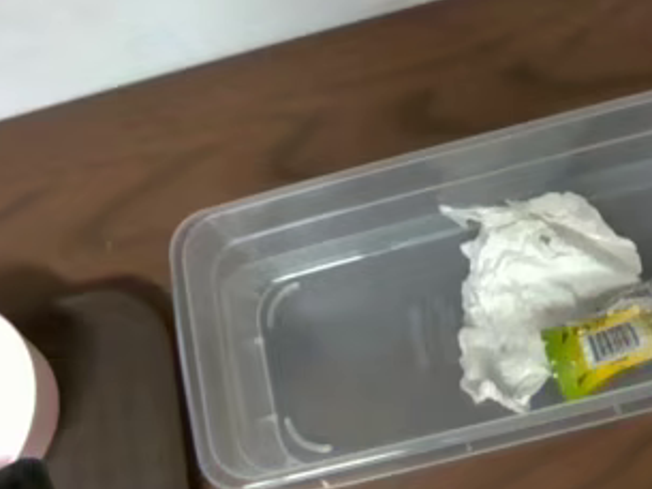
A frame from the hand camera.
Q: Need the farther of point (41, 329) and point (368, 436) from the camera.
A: Point (41, 329).
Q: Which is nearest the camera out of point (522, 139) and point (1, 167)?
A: That would be point (522, 139).
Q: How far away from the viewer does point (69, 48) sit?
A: About 18.0 inches from the camera.
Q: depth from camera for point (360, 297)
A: It's 16.2 inches away.
